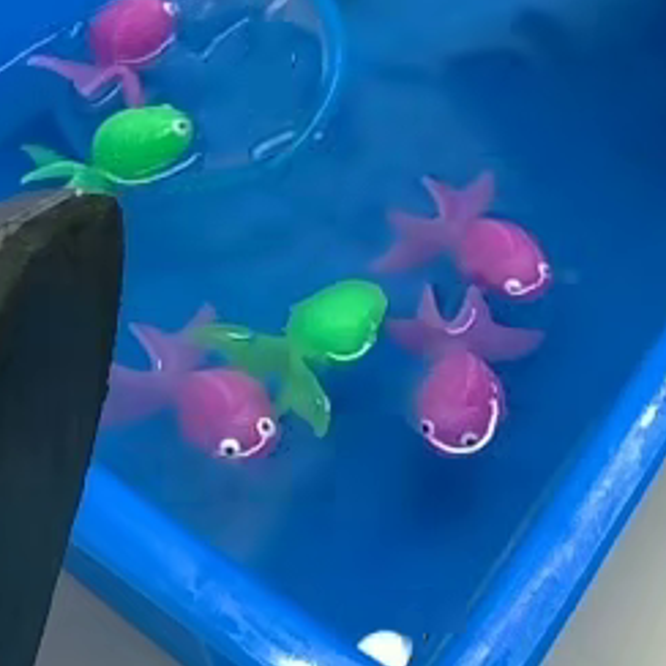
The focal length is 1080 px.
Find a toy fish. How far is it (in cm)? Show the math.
Location: (498, 257)
Edges: (388, 213), (535, 243)
Apparent size = √((535 - 388)² + (243 - 213)²) = 150 px
True size ≈ 3.6 cm
Depth = focal length · true size / apparent size = 1080 · 3.6 / 150 = 25.9 cm
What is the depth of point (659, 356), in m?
0.172
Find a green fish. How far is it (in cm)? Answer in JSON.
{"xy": [140, 140], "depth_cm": 24.7}
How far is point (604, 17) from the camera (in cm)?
31.9
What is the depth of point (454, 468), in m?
0.216
